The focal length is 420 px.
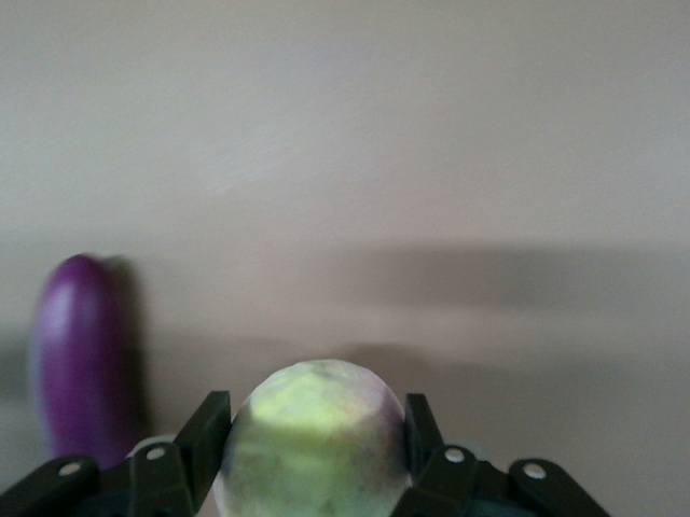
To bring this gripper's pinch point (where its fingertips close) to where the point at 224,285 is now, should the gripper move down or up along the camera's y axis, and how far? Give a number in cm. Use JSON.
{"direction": "up", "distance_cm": 4.6}

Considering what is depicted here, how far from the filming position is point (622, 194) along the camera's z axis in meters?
0.19

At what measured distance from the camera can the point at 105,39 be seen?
0.689 ft

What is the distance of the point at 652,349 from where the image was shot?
0.648ft

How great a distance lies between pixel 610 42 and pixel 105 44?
24.2cm

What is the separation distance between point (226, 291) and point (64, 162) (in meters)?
0.11

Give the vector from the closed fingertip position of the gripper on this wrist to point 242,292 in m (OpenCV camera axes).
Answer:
(-0.045, -0.043, 0.055)

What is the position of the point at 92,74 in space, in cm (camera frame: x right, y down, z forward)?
(-13.2, -9.6, 21.3)

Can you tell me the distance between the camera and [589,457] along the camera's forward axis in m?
0.21

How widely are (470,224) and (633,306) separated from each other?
86 mm

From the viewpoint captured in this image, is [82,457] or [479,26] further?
[479,26]

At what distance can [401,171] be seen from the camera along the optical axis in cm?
20.1

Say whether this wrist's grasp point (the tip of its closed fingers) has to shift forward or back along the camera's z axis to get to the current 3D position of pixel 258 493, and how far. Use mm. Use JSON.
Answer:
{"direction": "back", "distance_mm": 44}

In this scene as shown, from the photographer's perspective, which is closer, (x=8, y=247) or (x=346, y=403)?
(x=346, y=403)

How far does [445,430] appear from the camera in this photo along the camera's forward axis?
0.21 metres

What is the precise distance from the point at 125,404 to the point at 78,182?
0.12 m

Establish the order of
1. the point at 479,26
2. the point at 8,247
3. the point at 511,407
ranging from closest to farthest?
the point at 479,26 → the point at 511,407 → the point at 8,247

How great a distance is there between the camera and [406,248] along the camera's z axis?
0.21 m

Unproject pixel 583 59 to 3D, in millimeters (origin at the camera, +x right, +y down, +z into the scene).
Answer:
(106, -90, 186)

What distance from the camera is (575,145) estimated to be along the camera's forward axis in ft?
0.62

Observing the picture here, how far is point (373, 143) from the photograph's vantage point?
0.20 metres

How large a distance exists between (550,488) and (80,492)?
0.368ft

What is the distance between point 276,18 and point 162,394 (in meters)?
0.21

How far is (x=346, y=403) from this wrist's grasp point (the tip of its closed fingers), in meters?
0.04

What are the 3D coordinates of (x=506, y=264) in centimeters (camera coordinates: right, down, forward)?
(7.6, 0.2, 20.1)

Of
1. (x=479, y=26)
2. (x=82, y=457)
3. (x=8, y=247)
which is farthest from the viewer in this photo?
(x=8, y=247)

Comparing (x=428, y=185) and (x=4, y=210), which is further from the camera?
(x=4, y=210)
